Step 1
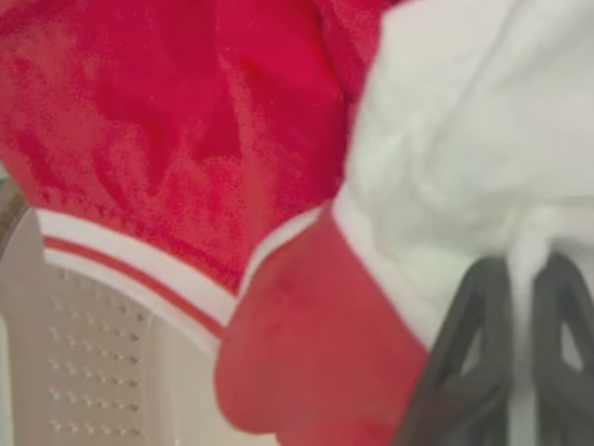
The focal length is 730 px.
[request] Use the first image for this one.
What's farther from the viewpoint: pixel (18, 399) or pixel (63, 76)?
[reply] pixel (18, 399)
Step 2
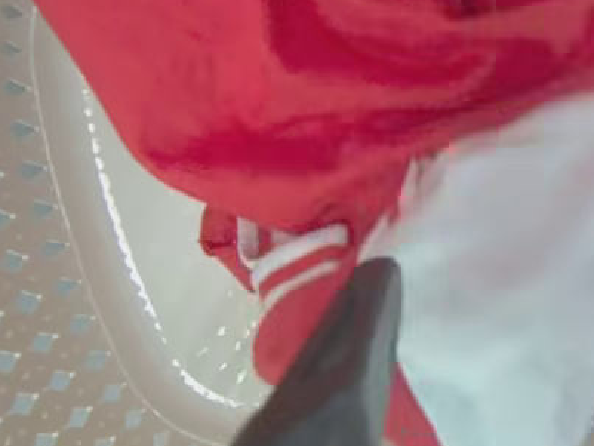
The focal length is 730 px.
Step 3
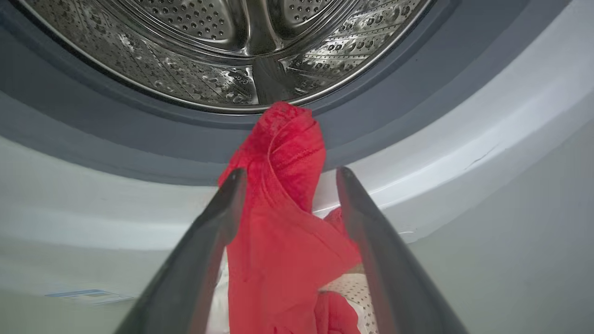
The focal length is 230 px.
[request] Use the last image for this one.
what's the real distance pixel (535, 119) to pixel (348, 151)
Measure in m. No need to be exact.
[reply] around 0.16 meters
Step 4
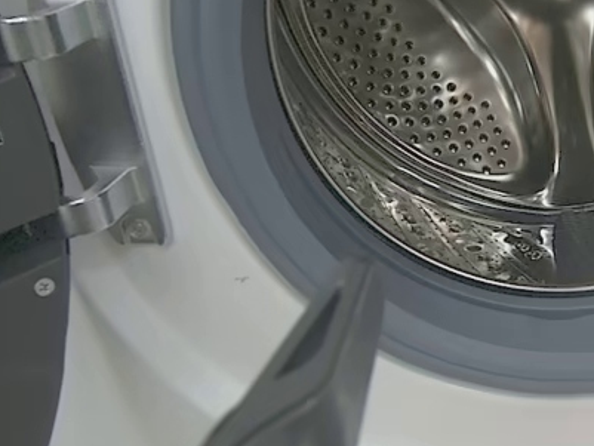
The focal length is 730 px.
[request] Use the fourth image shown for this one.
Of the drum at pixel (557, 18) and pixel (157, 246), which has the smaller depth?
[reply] pixel (157, 246)
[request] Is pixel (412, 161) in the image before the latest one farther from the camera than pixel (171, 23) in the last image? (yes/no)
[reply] no
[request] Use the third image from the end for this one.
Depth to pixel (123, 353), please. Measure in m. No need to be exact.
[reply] around 0.26 meters
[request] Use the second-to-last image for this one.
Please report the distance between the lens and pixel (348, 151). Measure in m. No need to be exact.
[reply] around 0.20 meters
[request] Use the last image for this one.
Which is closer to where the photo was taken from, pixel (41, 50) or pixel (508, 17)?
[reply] pixel (41, 50)
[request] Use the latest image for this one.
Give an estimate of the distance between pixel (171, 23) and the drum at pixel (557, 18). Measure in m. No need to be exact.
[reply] around 0.44 meters
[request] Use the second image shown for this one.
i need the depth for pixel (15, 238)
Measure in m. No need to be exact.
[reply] around 0.24 meters
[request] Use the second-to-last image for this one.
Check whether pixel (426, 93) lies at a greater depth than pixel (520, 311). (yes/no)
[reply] no
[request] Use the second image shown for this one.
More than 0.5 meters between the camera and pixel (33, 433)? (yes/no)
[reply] no
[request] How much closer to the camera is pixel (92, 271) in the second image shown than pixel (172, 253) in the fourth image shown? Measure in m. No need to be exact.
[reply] 0.14 meters
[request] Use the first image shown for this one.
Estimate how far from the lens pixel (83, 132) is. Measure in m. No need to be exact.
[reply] around 0.25 meters
